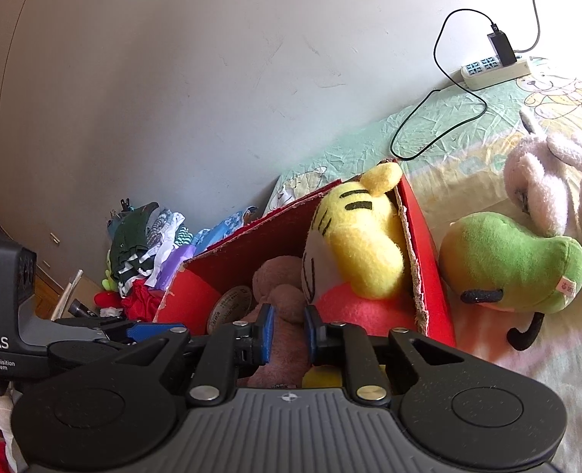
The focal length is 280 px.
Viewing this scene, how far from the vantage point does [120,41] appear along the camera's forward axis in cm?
54.8

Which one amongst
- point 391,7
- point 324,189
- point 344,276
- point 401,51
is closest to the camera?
point 344,276

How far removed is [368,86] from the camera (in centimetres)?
57.9

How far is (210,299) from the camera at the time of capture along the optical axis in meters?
0.381

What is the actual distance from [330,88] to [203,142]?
38.4 cm

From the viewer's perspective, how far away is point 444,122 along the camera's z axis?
0.443m

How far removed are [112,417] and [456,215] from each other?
0.353 m

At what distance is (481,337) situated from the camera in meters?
0.190

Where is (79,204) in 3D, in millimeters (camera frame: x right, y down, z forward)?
(-974, -152, 1049)

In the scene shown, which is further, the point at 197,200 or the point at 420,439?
the point at 197,200

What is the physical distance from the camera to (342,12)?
46.8 centimetres

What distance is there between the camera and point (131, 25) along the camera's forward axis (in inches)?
20.20

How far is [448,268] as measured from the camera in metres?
0.198

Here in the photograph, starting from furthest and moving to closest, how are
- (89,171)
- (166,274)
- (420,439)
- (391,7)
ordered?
1. (89,171)
2. (166,274)
3. (391,7)
4. (420,439)

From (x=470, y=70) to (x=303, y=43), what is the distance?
375mm

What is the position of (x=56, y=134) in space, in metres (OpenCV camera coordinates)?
(-0.932, -0.409, 0.793)

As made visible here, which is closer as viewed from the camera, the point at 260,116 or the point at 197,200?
the point at 260,116

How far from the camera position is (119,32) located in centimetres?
52.8

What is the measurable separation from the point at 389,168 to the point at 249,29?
575mm

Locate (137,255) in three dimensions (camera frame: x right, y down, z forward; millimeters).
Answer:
(-441, 53, 734)

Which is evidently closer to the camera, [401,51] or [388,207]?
[388,207]

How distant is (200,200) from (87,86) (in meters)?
0.576
